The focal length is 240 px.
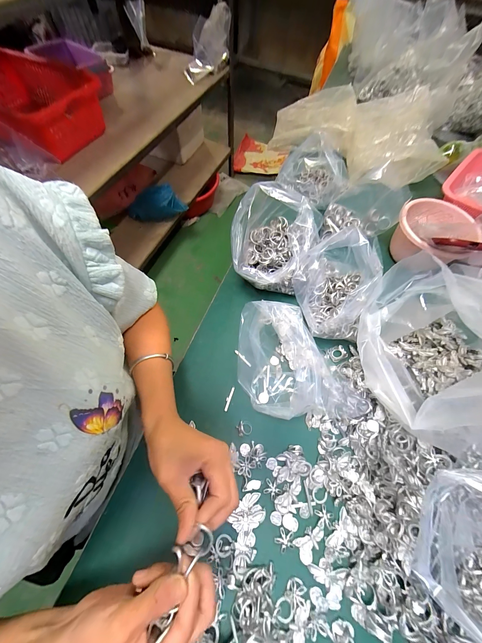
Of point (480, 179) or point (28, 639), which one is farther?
point (480, 179)

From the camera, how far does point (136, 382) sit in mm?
297

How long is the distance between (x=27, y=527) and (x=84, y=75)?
1129mm

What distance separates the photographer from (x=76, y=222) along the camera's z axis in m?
0.216

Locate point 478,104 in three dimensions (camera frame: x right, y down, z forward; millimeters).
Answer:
(640, -584, 641)

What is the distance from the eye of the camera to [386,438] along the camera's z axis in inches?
12.43

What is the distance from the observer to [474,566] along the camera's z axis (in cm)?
23.4

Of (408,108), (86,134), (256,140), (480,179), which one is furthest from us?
(256,140)

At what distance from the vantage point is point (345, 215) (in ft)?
1.695

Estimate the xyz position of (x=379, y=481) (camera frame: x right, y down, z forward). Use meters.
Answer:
(0.180, 0.208, 0.309)

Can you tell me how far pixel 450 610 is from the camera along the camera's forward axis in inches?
7.17

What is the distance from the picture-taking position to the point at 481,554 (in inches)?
9.19

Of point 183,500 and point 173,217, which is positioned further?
point 173,217

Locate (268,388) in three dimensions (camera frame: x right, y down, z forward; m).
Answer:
(0.045, 0.108, 0.384)

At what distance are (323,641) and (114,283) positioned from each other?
454 millimetres

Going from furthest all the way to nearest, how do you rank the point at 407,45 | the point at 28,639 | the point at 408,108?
the point at 407,45, the point at 408,108, the point at 28,639

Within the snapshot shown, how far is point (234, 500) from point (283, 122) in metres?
0.940

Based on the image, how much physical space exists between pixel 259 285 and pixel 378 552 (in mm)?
406

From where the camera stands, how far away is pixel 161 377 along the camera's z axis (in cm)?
30.2

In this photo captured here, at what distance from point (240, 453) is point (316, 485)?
112 mm

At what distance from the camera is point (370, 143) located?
597 mm

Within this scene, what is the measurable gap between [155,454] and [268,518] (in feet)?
0.636

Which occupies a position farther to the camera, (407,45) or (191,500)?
(407,45)
